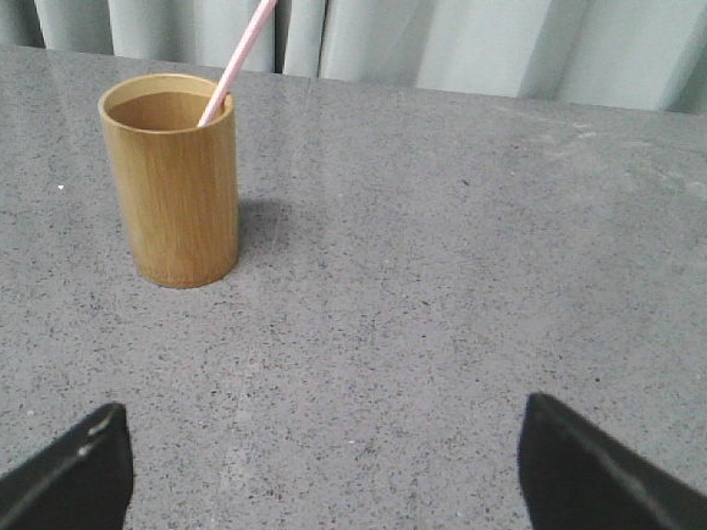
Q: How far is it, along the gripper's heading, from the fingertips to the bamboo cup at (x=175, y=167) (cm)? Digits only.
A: 26.8
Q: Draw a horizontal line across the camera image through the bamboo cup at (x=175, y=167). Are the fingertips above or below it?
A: below
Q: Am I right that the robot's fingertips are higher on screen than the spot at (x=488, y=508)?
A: yes
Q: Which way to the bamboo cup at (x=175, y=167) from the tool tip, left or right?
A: left
